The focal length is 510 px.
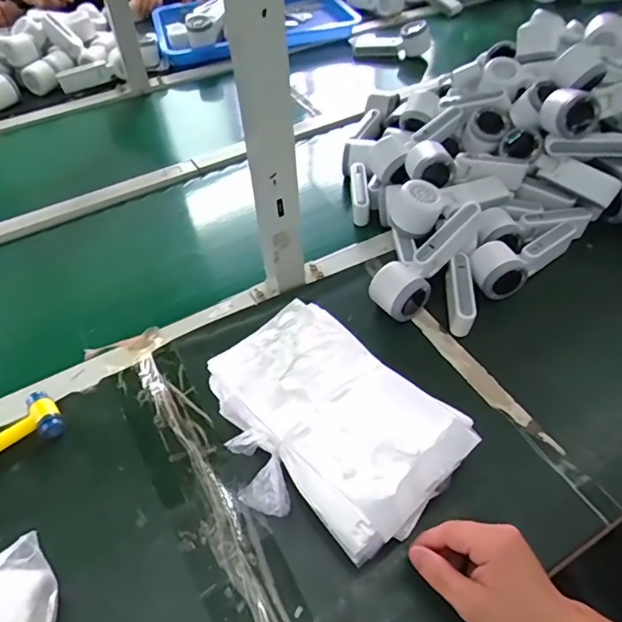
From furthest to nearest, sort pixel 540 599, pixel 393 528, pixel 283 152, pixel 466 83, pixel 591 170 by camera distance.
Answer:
pixel 466 83 → pixel 591 170 → pixel 283 152 → pixel 393 528 → pixel 540 599

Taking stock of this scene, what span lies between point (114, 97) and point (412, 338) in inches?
34.32

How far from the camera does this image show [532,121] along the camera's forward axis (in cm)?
70.0

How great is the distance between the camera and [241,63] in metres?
0.449

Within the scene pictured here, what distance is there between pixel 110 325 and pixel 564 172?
25.20 inches

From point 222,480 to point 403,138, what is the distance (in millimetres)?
552

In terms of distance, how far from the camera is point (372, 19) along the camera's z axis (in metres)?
1.213

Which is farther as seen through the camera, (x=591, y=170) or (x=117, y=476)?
(x=591, y=170)

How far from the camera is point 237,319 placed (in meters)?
0.633

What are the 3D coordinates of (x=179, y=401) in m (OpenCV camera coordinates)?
(-0.143, 0.099, 0.553)

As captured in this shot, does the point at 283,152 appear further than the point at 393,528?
Yes

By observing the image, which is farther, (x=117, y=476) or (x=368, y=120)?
(x=368, y=120)

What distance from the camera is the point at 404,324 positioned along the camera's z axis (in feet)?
2.032

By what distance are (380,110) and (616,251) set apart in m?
0.462

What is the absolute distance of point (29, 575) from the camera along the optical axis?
1.332 ft

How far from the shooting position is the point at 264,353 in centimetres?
52.8

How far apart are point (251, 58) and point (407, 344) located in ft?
1.165

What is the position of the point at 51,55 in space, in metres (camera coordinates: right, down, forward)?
(-0.543, -0.535, 1.057)

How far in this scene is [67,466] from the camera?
1.702 feet

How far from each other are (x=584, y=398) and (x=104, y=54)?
3.672 ft

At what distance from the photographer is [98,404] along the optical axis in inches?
22.28

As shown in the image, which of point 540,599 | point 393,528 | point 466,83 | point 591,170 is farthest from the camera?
point 466,83

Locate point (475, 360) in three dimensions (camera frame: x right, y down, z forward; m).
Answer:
(0.189, 0.058, 0.583)
